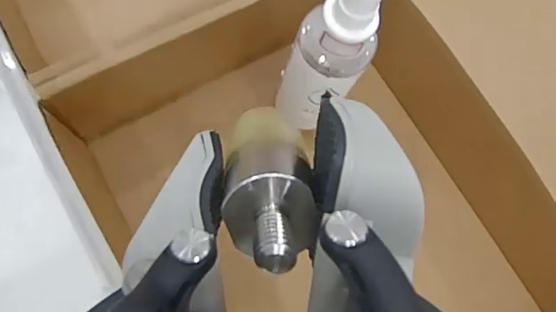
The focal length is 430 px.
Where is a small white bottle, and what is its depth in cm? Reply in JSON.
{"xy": [336, 42], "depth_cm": 19.4}
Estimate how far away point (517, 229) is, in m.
0.27
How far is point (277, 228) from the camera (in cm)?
9.9
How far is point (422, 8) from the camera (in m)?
0.26
